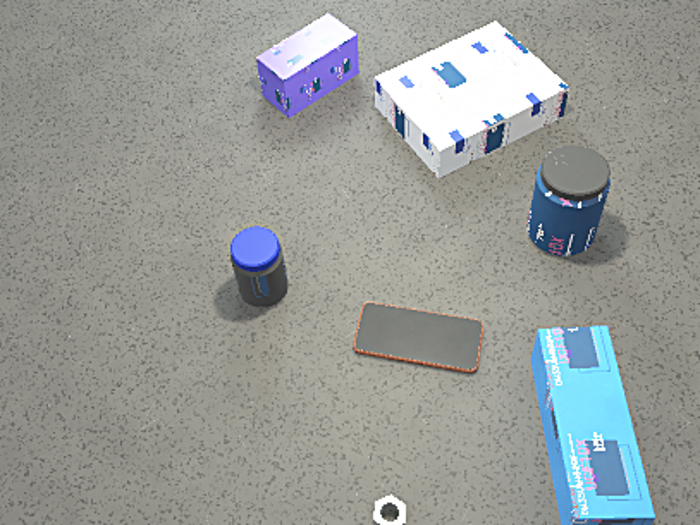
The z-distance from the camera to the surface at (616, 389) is 0.96 m.
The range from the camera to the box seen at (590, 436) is 0.93 m.
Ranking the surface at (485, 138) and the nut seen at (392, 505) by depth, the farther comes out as the surface at (485, 138).
